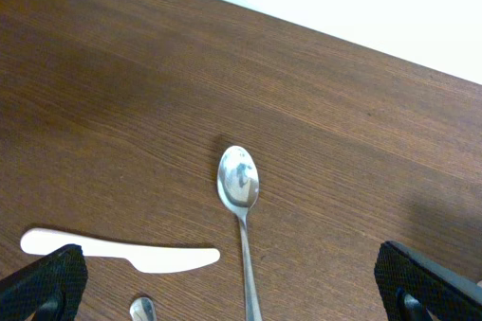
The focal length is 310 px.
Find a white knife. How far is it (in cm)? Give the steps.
Position in the image: (155, 259)
Endpoints: (20, 242), (209, 264)
Size in the image = sqrt((209 - 20)^2 + (264 - 242)^2) = 190 px
Real size ≈ 17.2 cm
Distance from the camera = focal length * real size / size in the image = 310 * 17.2 / 190 = 28.1 cm
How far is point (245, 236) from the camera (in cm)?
29.0
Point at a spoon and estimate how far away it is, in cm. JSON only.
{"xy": [237, 170], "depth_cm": 29.6}
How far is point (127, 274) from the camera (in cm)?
27.1
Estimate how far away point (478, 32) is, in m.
0.34
